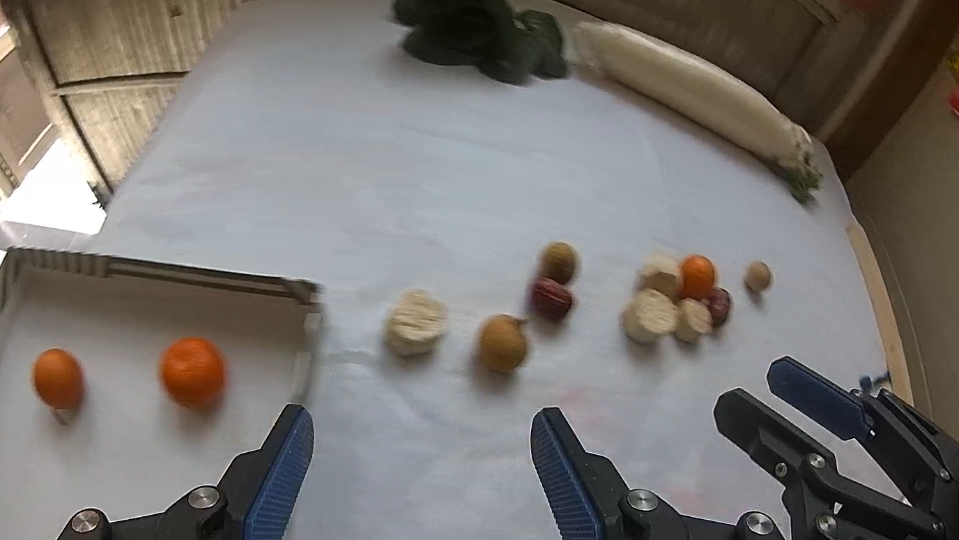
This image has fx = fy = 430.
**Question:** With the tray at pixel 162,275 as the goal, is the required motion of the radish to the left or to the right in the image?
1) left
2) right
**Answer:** 1

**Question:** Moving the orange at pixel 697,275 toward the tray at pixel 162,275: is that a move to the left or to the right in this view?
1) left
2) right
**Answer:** 1

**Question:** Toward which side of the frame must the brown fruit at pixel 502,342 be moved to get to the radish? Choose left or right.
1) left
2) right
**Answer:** 2

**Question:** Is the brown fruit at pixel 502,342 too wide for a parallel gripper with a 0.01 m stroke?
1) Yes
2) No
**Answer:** 1

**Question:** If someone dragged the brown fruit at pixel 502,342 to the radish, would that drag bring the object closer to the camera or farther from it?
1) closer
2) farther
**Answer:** 2

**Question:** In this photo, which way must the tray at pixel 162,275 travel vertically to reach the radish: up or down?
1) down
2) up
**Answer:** 2

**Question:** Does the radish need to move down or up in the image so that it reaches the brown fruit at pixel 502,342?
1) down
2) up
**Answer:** 1

